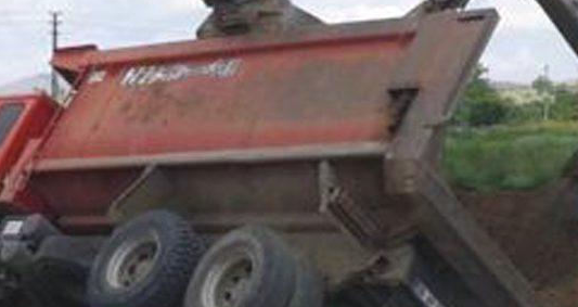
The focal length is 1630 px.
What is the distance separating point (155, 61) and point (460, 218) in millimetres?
3142

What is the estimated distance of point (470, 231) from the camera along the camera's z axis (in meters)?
10.3

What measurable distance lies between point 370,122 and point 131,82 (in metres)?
2.65

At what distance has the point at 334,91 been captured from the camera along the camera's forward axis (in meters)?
10.7

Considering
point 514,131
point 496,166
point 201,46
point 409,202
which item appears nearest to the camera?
point 409,202

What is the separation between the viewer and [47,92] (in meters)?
13.2

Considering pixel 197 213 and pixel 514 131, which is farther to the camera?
pixel 514 131

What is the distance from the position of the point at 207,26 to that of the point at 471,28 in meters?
2.63

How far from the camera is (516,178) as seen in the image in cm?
1386

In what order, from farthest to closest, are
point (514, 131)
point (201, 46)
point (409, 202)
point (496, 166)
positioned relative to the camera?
point (514, 131), point (496, 166), point (201, 46), point (409, 202)

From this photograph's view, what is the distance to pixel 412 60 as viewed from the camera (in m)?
10.4

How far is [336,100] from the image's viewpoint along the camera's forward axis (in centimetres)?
1065

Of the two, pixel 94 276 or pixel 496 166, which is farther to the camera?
pixel 496 166

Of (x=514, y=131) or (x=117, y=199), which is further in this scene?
(x=514, y=131)

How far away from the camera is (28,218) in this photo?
11780 millimetres

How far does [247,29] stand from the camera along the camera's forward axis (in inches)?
466

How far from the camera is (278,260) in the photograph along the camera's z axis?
9.87 m

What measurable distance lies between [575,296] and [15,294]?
13.7 ft

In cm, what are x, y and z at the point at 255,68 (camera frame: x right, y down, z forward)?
(-24, -59, 1144)

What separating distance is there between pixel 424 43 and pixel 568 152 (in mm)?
3135

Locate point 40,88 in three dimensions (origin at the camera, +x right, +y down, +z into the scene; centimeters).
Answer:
(-206, -54, 1344)

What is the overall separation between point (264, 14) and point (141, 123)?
1.20m

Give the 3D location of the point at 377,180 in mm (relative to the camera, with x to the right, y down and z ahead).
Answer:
(557, 170, 10224)
